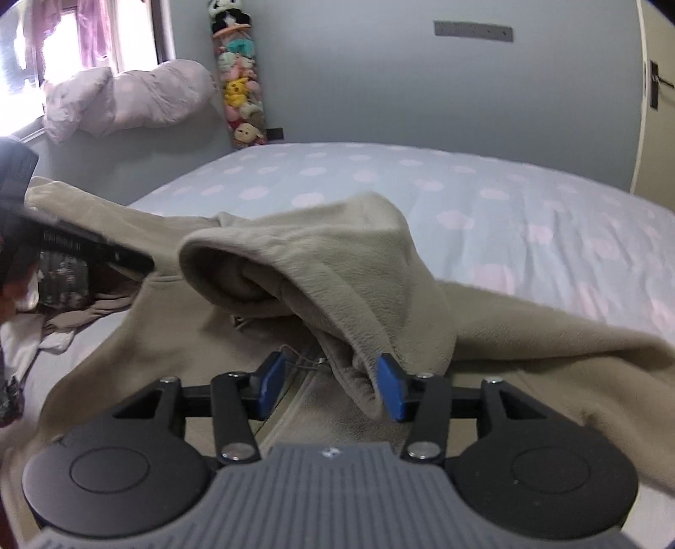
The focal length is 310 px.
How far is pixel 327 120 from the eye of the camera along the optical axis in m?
1.677

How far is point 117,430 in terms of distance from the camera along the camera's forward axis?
0.184ft

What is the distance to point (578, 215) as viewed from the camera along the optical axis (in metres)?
0.533

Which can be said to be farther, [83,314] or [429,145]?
[429,145]

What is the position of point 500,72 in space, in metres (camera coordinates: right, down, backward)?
(0.779, -1.004, -1.087)

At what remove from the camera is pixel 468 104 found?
4.148 feet

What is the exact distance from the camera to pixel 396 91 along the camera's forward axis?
1397 millimetres

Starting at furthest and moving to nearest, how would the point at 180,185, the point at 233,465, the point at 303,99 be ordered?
the point at 303,99
the point at 180,185
the point at 233,465

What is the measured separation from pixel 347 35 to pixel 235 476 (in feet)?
6.068

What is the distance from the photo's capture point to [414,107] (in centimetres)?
140.5

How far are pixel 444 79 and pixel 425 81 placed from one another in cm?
9.9

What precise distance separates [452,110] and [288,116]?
1002 mm

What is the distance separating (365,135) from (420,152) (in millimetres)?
854

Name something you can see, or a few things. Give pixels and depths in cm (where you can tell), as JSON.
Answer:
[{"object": "pillow", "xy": [126, 97], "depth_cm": 104.3}, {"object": "hood", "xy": [320, 262]}]

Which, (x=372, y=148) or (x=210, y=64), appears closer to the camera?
(x=372, y=148)

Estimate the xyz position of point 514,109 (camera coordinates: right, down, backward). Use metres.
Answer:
(0.857, -0.836, -1.155)

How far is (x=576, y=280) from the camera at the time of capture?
373 mm

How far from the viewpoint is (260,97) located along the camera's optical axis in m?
1.725
